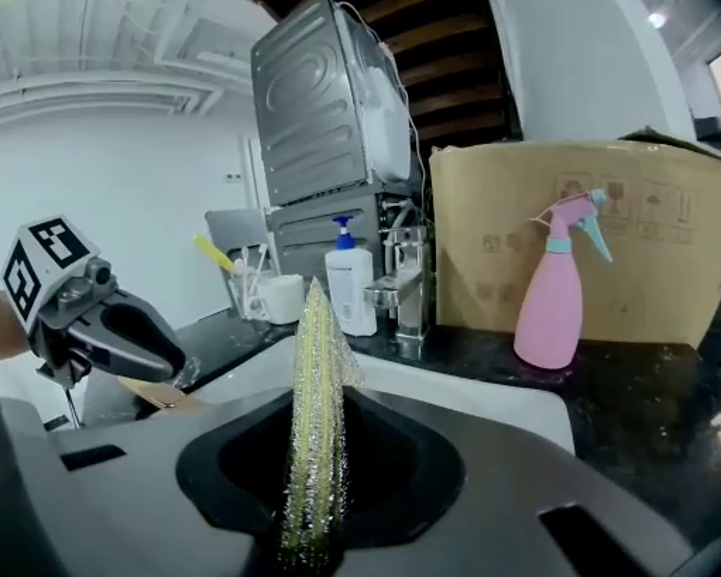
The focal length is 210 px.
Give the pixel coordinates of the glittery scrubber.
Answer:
(315, 398)

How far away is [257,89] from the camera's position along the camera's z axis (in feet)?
2.14

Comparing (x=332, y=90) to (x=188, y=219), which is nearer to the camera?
(x=332, y=90)

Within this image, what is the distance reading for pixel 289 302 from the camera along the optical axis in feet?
1.38

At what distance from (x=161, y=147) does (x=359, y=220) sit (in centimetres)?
218.0

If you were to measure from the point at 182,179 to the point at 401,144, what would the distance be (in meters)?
2.04

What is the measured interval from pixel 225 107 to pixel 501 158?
9.437 ft

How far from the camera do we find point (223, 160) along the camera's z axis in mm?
1776

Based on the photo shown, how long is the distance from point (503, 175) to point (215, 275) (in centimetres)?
231.2

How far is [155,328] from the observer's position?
158 mm

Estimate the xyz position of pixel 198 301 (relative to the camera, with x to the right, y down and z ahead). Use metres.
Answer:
(-1.571, 0.140, 1.721)

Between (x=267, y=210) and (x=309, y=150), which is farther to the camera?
(x=267, y=210)

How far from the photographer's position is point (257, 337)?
1.240ft

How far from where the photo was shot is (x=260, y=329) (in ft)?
1.35

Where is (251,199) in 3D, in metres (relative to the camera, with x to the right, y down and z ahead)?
(-1.232, -1.028, 2.125)

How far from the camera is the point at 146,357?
122 millimetres

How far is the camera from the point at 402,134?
0.71m

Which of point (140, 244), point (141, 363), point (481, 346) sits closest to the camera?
point (141, 363)
